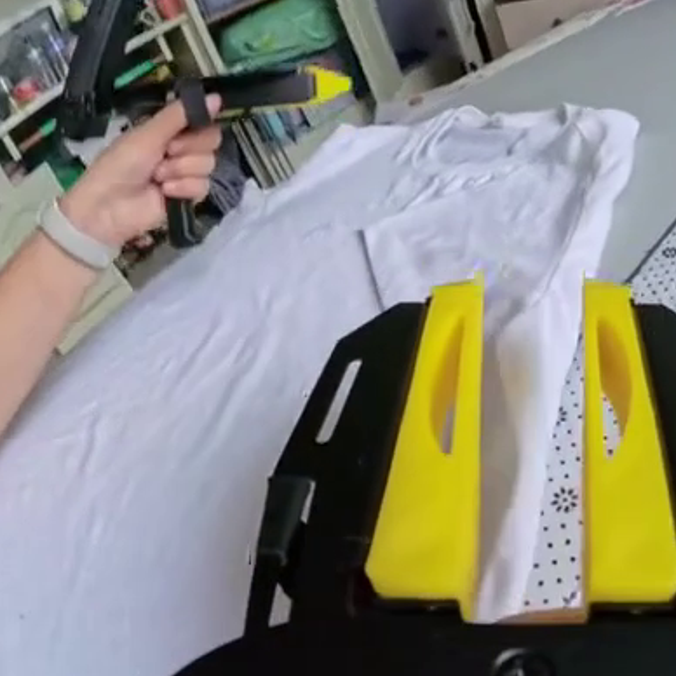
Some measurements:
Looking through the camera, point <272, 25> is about 2.6 m away.
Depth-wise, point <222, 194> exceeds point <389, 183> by 1.9 m.
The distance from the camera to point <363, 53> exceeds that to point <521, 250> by 2.3 m.
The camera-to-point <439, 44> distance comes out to 3.2 m.
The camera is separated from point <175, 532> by 0.4 m.
